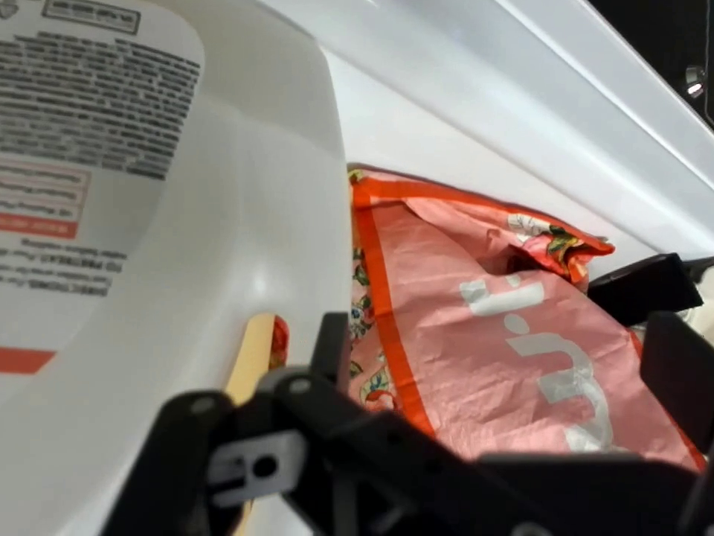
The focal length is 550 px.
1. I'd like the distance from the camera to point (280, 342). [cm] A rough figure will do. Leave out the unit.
18
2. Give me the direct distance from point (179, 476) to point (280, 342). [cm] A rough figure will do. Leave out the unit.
9
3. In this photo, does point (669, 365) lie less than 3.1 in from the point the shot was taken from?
no
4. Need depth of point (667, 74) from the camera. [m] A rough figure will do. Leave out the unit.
0.32
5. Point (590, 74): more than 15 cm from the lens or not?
yes
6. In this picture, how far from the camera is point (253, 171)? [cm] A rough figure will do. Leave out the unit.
18
